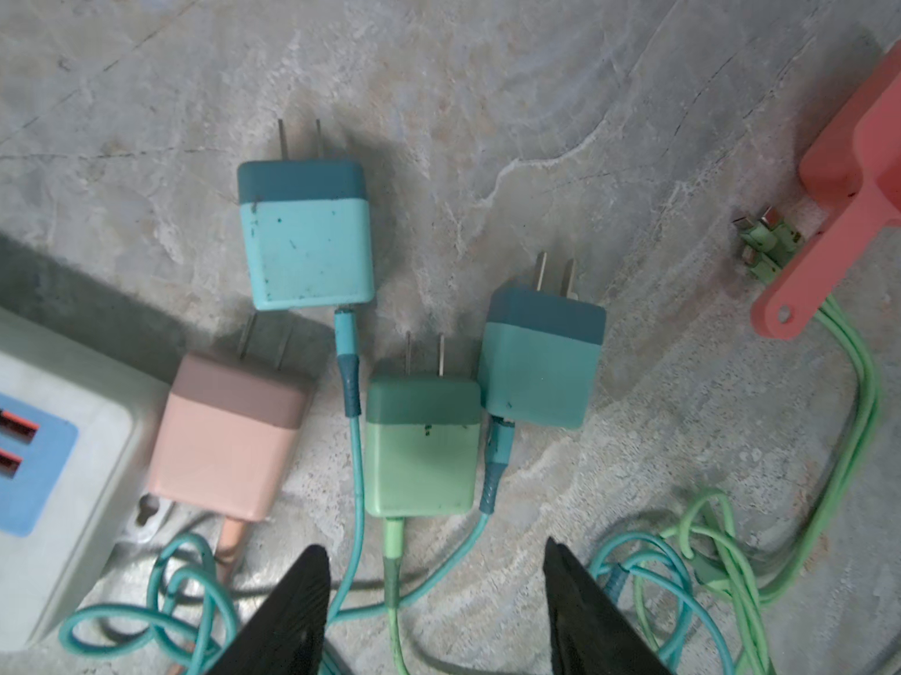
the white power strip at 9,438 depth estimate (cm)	11.1
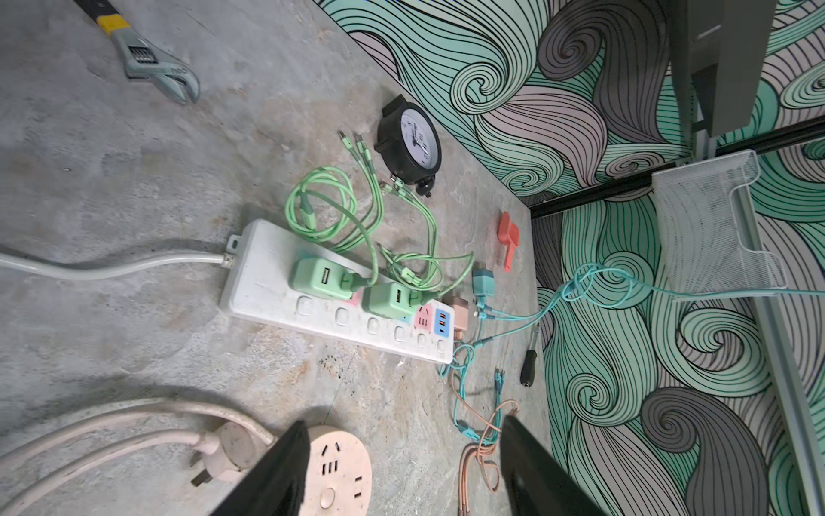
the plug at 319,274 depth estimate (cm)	23.1
